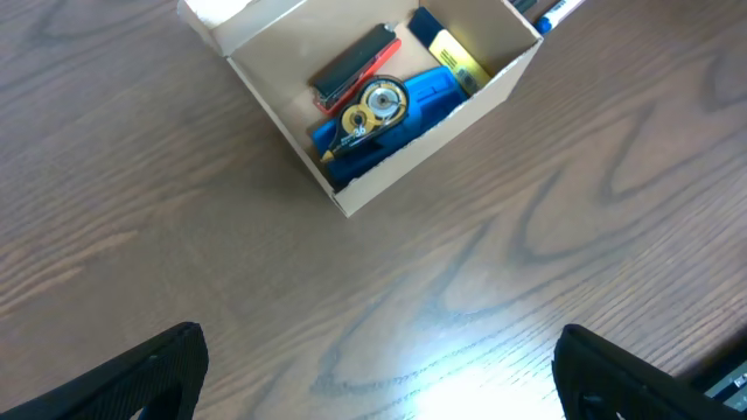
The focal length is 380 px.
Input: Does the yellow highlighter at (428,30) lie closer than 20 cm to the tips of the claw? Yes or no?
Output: No
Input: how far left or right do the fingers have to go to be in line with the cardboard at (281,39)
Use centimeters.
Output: Something like 7.6 cm left.
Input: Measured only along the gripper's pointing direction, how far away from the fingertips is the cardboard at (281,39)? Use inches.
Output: Around 10.4 in to go.
